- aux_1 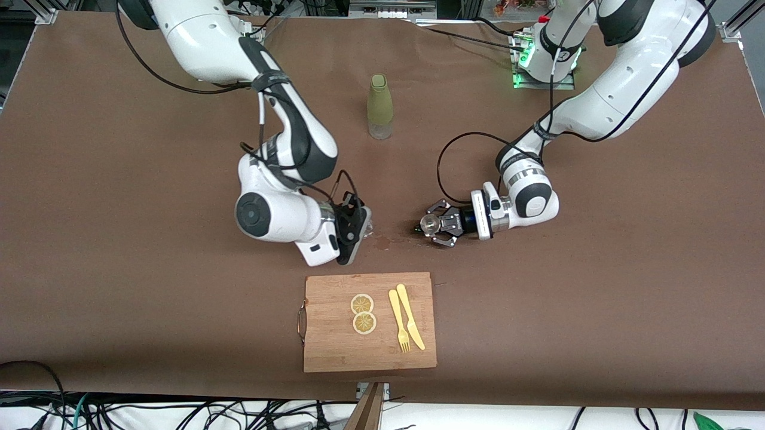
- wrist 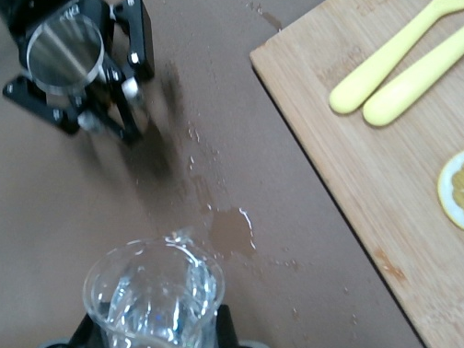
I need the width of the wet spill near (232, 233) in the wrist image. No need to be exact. I'd put it at 4 centimetres.
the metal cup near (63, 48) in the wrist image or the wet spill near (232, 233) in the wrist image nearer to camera Closer: the metal cup
